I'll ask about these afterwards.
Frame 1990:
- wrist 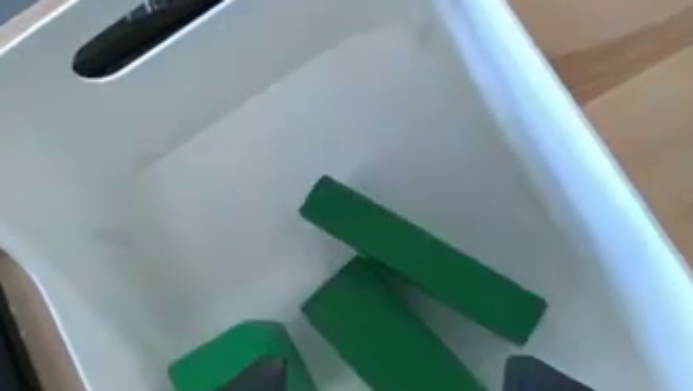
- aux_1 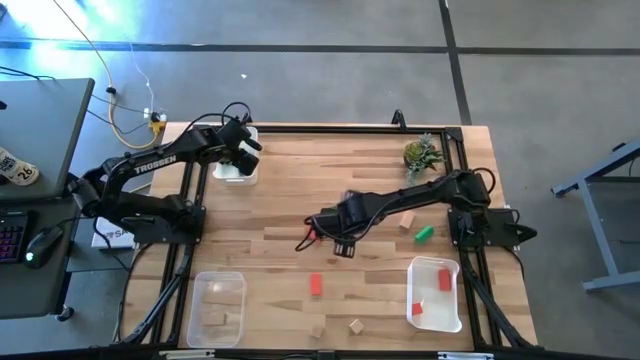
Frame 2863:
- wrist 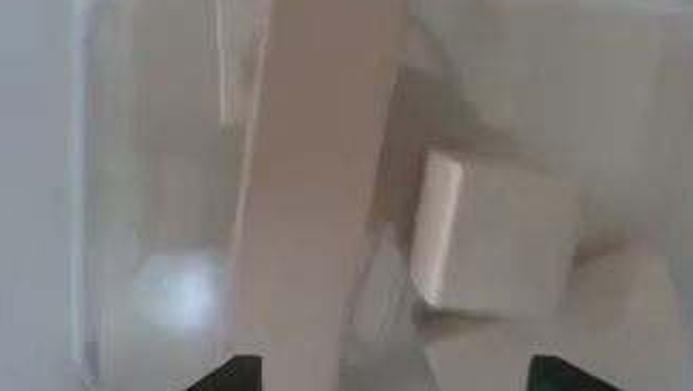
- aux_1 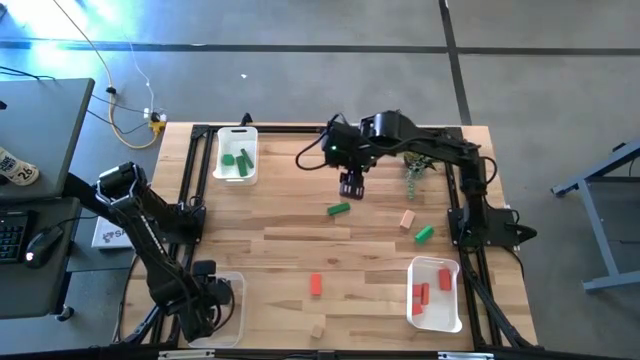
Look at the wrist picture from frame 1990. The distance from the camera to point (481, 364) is 0.213 metres.
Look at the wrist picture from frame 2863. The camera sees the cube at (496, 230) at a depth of 0.144 metres.
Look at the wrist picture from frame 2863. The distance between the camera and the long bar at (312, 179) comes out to 0.155 metres.
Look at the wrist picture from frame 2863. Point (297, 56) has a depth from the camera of 0.149 metres.
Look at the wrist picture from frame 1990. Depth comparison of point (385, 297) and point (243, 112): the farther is point (243, 112).
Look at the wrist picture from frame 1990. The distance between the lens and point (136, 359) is 0.202 metres.
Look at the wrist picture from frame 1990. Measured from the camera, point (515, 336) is 0.198 metres away.
